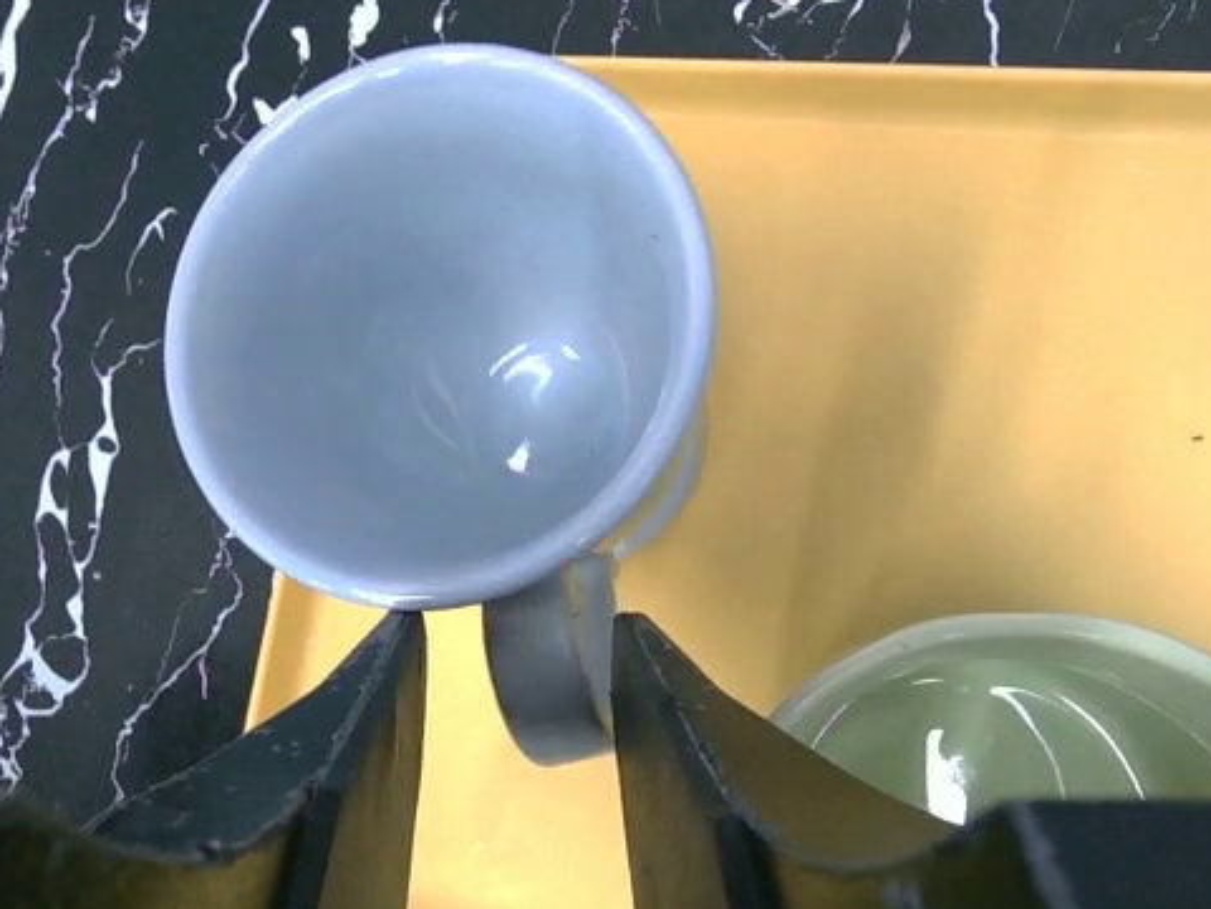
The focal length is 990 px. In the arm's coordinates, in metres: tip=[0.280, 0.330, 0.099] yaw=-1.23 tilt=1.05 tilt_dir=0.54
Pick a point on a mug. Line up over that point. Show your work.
Mug: pixel (445, 306)
Spot straight below the gripper: (532, 637)
Error right in the image: about -0.023 m
Error up in the image: about 0.062 m
Image right, in the arm's axes = (cos(yaw), sin(yaw)) = (cos(-1.23), sin(-1.23)) = (0.334, -0.942)
Image up, in the arm's axes = (-sin(yaw), cos(yaw)) = (0.942, 0.334)
Move = error right * image right + error up * image up = -0.023 * (0.334, -0.942) + 0.062 * (0.942, 0.334) = (0.051, 0.042) m
Target = tip + move = (0.280, 0.330) + (0.051, 0.042) = (0.331, 0.372) m
Length of the move = sqrt(0.051^2 + 0.042^2) = 0.066 m
Lined up to begin with (within 0.02 m)? 0.066 >= 0.02, so no
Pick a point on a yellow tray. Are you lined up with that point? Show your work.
Yellow tray: pixel (1020, 382)
Spot straight below the gripper: (532, 637)
Error right in the image: about 0.083 m
Error up in the image: about 0.053 m
Image right, in the arm's axes = (cos(yaw), sin(yaw)) = (cos(-1.23), sin(-1.23)) = (0.334, -0.942)
Image up, in the arm's axes = (-sin(yaw), cos(yaw)) = (0.942, 0.334)
Move = error right * image right + error up * image up = 0.083 * (0.334, -0.942) + 0.053 * (0.942, 0.334) = (0.078, -0.060) m
Target = tip + move = (0.280, 0.330) + (0.078, -0.060) = (0.358, 0.270) m
Length of the move = sqrt(0.078^2 + (-0.060)^2) = 0.098 m
Lined up (within 0.02 m)? 0.098 >= 0.02, so no
